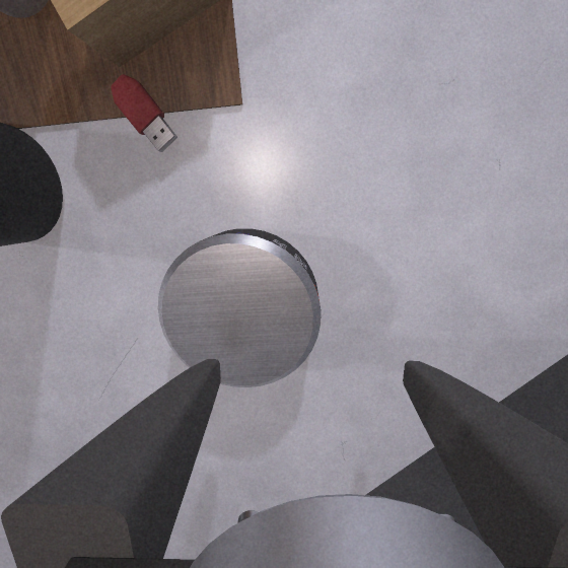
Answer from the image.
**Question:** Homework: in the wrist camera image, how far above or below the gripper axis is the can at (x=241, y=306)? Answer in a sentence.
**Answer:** In the wrist view, the vertical jog that puts the tool tip in line with the can at (x=241, y=306) is 2.8 cm up.

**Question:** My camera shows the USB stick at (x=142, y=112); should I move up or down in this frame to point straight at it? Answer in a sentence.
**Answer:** In the wrist camera frame, the gripper points at the USB stick at (x=142, y=112) by going up.

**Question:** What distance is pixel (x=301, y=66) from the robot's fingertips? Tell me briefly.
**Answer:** Straight-line range from the fingertips to pixel (x=301, y=66): 15.0 cm.

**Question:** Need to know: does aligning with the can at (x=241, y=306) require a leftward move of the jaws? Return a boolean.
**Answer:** True

